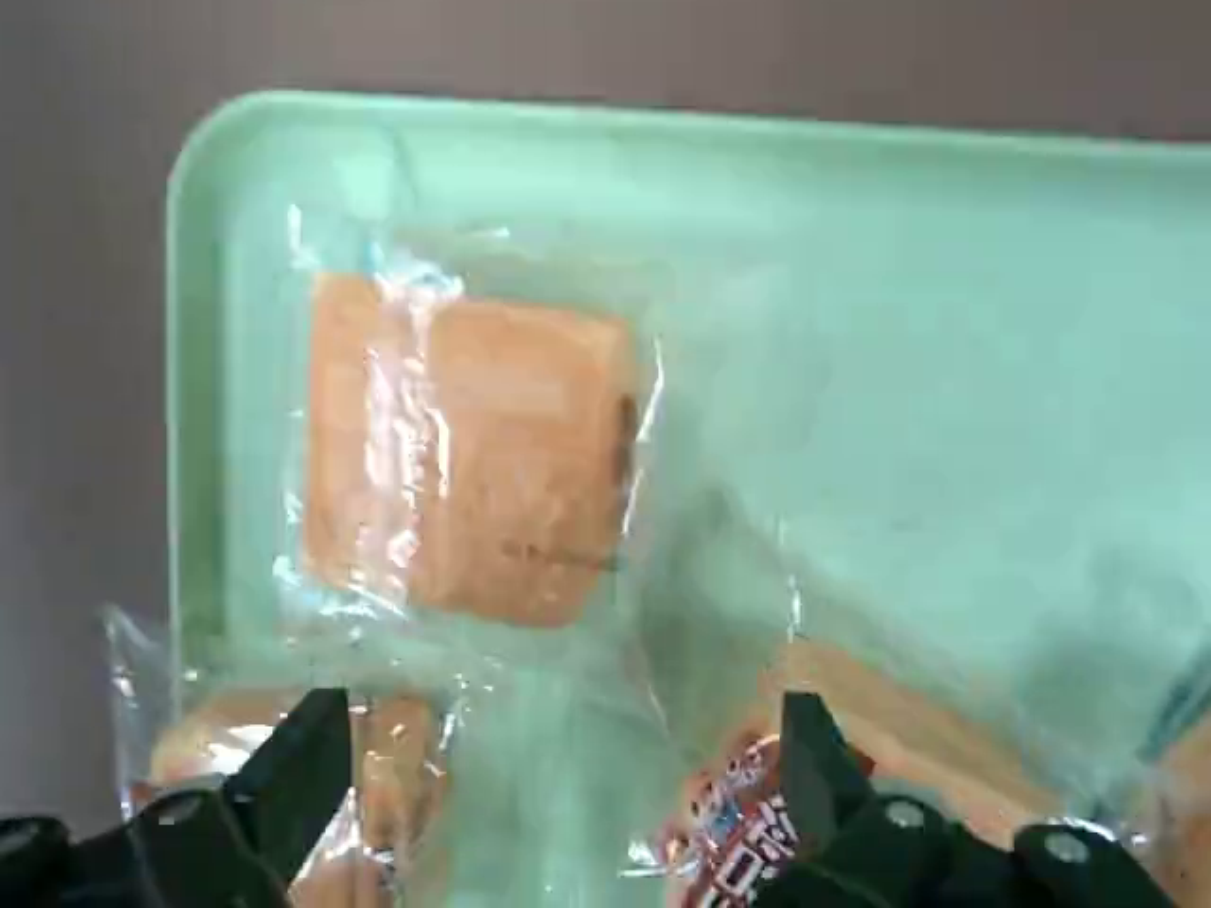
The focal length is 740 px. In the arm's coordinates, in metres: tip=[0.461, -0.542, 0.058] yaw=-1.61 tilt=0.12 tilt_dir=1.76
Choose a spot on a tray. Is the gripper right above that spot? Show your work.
Tray: at (956, 377)
Going straight down, the gripper lands at: (607, 609)
Error right in the picture ≈ 0.090 m
Error up in the picture ≈ 0.067 m
Picture right, in the arm's axes = (cos(yaw), sin(yaw)) = (cos(-1.61), sin(-1.61)) = (-0.039, -0.999)
Picture up, in the arm's axes = (-sin(yaw), cos(yaw)) = (0.999, -0.039)
Move = error right * picture right + error up * picture up = 0.090 * (-0.039, -0.999) + 0.067 * (0.999, -0.039) = (0.063, -0.093) m
New position = tip + move = (0.461, -0.542) + (0.063, -0.093) = (0.524, -0.635) m
Length of the move = sqrt(0.063^2 + (-0.093)^2) = 0.112 m
Lined up (within 0.02 m)? 0.112 >= 0.02, so no
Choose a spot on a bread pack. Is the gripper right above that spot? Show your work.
Bread pack: at (473, 420)
Going straight down, the gripper lands at: (607, 609)
Error right in the picture ≈ -0.031 m
Error up in the picture ≈ 0.056 m
Picture right, in the arm's axes = (cos(yaw), sin(yaw)) = (cos(-1.61), sin(-1.61)) = (-0.039, -0.999)
Picture up, in the arm's axes = (-sin(yaw), cos(yaw)) = (0.999, -0.039)
Move = error right * picture right + error up * picture up = -0.031 * (-0.039, -0.999) + 0.056 * (0.999, -0.039) = (0.057, 0.029) m
New position = tip + move = (0.461, -0.542) + (0.057, 0.029) = (0.518, -0.513) m
Length of the move = sqrt(0.057^2 + 0.029^2) = 0.064 m
Lined up (within 0.02 m)? 0.064 >= 0.02, so no
